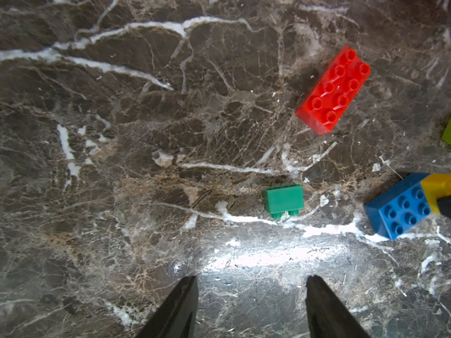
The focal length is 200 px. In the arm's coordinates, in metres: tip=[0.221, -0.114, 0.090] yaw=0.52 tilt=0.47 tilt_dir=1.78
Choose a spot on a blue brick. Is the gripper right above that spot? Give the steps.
Blue brick: pixel (399, 208)
Where the gripper would land: (237, 232)
Error right in the image ~ 0.147 m
Error up in the image ~ 0.019 m
Image right, in the arm's axes = (cos(yaw), sin(yaw)) = (cos(0.52), sin(0.52)) = (0.868, 0.497)
Image up, in the arm's axes = (-sin(yaw), cos(yaw)) = (-0.497, 0.868)
Move = error right * image right + error up * image up = 0.147 * (0.868, 0.497) + 0.019 * (-0.497, 0.868) = (0.118, 0.090) m
Target = tip + move = (0.221, -0.114) + (0.118, 0.090) = (0.339, -0.024) m
Distance to move = sqrt(0.118**2 + 0.090**2) = 0.148 m
Lined up (within 0.02 m)? 0.148 >= 0.02, so no
